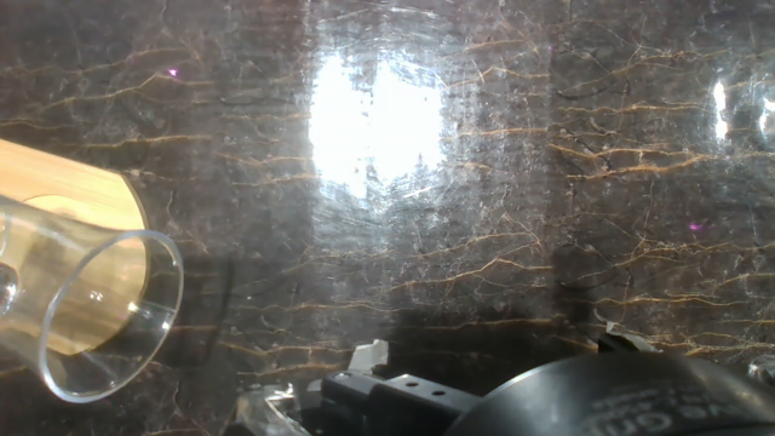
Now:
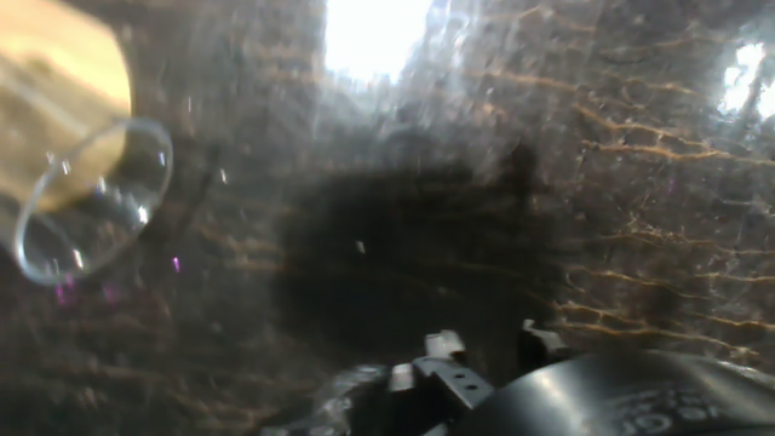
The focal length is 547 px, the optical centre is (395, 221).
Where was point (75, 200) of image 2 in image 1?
[111, 337]
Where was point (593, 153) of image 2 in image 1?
[581, 184]
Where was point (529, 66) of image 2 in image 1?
[497, 119]
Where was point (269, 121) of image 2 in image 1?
[272, 223]
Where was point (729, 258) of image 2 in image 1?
[753, 256]
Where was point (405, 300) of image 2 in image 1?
[437, 371]
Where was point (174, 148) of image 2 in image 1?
[191, 268]
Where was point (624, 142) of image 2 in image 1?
[608, 168]
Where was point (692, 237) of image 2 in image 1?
[707, 244]
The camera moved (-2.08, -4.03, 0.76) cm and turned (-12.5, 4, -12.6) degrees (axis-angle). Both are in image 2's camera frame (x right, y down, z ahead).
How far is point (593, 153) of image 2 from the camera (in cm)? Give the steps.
Same point in image 1: (581, 184)
Lens distortion: small
Corrected for the turn = (581, 184) rotated by (12.5, -4, 12.6) degrees = (561, 102)
Shift in y = 102 - 153 = -51 px
Pixels from centre = 102 - 221 = -119 px
Depth = (focal length · move down - pixels from centre · move ahead) / shift = (547 · (-4.03) - (-119) · 0.76) / (-51) = (-2204.41 - (-90.44)) / (-51) = -2113.97 / (-51) = 41.5 cm
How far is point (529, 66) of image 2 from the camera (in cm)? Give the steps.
Same point in image 1: (497, 119)
Lens distortion: small
Corrected for the turn = (497, 119) rotated by (12.5, -4, 12.6) degrees = (497, 14)
Shift in y = 14 - 66 = -52 px
Pixels from centre = 14 - 221 = -207 px
Depth = (focal length · move down - pixels from centre · move ahead) / shift = (547 · (-4.03) - (-207) · 0.76) / (-52) = (-2204.41 - (-157.32)) / (-52) = -2047.09 / (-52) = 39.4 cm
